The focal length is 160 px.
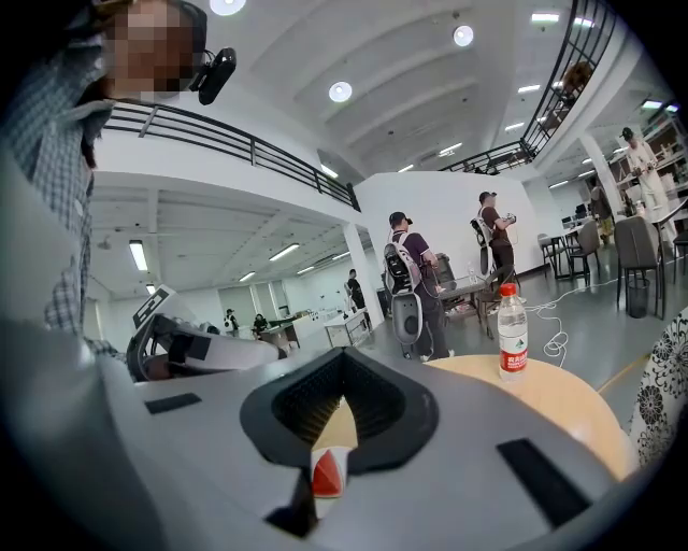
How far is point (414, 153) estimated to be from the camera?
462.9cm

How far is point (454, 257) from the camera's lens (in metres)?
2.780

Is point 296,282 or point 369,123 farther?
point 296,282

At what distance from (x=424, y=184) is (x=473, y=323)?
2.917 meters

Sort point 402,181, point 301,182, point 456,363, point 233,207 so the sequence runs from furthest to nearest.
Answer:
point 402,181 > point 301,182 > point 233,207 > point 456,363

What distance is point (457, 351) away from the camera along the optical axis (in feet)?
4.613

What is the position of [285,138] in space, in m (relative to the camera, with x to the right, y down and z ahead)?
(-1.213, -2.700, 2.687)

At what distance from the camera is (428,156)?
459.0cm

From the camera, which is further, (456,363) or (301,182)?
(301,182)

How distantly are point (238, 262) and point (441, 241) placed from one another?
488.9 centimetres

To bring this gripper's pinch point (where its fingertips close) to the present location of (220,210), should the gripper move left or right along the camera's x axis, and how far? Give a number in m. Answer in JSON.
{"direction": "left", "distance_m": 1.817}

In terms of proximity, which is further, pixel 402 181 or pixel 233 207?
pixel 402 181

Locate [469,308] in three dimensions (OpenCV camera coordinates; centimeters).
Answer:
(140.5, 43.1, 155.0)

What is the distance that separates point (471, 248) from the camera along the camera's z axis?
2.611 m

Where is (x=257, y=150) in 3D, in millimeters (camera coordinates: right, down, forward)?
(-1329, -1830, 1973)

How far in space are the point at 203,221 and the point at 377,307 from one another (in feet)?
11.405

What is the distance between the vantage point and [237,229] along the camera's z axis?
261.5 cm

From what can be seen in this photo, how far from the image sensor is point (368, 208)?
12.695 ft

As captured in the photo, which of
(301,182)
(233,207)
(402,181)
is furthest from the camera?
(402,181)

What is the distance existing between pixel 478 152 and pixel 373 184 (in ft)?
12.730

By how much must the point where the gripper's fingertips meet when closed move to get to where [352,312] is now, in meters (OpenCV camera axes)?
(0.135, 0.682, 2.650)

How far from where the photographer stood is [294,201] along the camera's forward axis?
7.208 feet

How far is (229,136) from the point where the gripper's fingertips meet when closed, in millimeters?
2907

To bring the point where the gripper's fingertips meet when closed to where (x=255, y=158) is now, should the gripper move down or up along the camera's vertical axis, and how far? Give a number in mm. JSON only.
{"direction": "up", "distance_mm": 1652}

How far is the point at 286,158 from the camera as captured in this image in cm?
251.7

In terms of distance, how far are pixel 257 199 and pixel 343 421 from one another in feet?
7.301

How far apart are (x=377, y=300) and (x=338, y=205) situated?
216.1 centimetres
